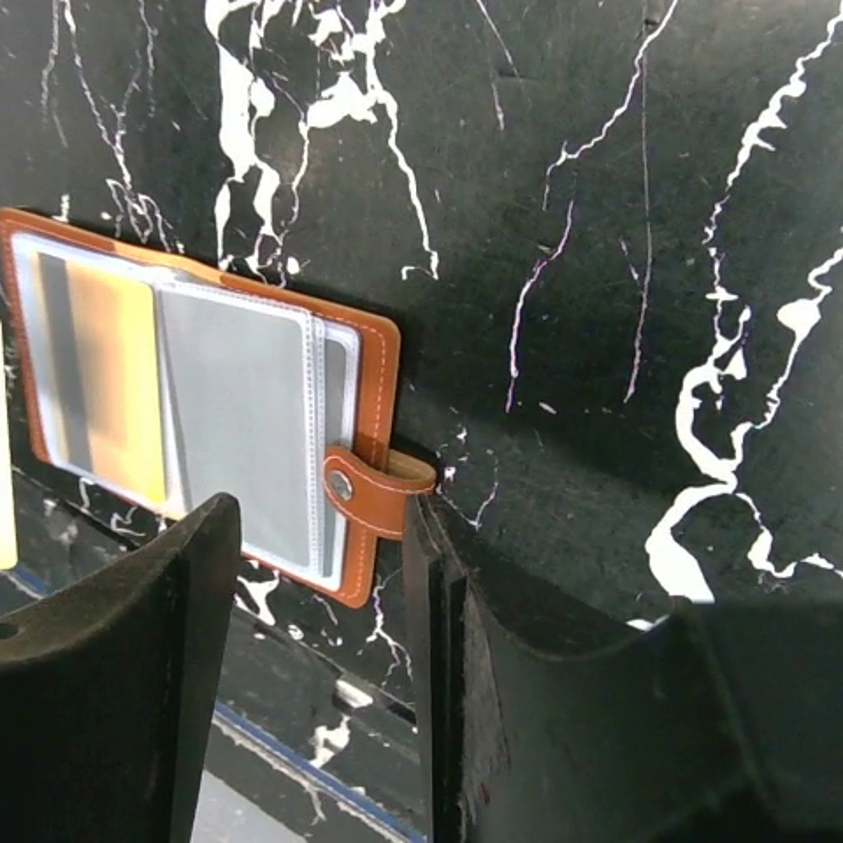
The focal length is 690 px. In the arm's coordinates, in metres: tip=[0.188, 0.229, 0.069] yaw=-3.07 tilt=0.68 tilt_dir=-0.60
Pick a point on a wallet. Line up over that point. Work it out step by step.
Wallet: at (187, 381)
Going straight down, the gripper lands at: (429, 411)
Error right in the image ≈ -0.076 m
Error up in the image ≈ -0.004 m
Image right, in the arm's axes = (cos(yaw), sin(yaw)) = (cos(-3.07), sin(-3.07)) = (-0.997, -0.072)
Image up, in the arm's axes = (-sin(yaw), cos(yaw)) = (0.072, -0.997)
Move = error right * image right + error up * image up = -0.076 * (-0.997, -0.072) + (-0.004) * (0.072, -0.997) = (0.075, 0.009) m
Goal = tip + move = (0.188, 0.229) + (0.075, 0.009) = (0.263, 0.238) m
Length of the move = sqrt(0.075^2 + 0.009^2) = 0.076 m
Lined up before the move (within 0.02 m)? 0.076 >= 0.02, so no
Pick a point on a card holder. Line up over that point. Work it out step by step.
Card holder: at (362, 482)
Going straight down, the gripper lands at: (429, 411)
Error right in the image ≈ -0.011 m
Error up in the image ≈ -0.019 m
Image right, in the arm's axes = (cos(yaw), sin(yaw)) = (cos(-3.07), sin(-3.07)) = (-0.997, -0.072)
Image up, in the arm's axes = (-sin(yaw), cos(yaw)) = (0.072, -0.997)
Move = error right * image right + error up * image up = -0.011 * (-0.997, -0.072) + (-0.019) * (0.072, -0.997) = (0.010, 0.020) m
Goal = tip + move = (0.188, 0.229) + (0.010, 0.020) = (0.198, 0.249) m
Length of the move = sqrt(0.010^2 + 0.020^2) = 0.022 m
Lined up before the move (within 0.02 m)? 0.022 >= 0.02, so no
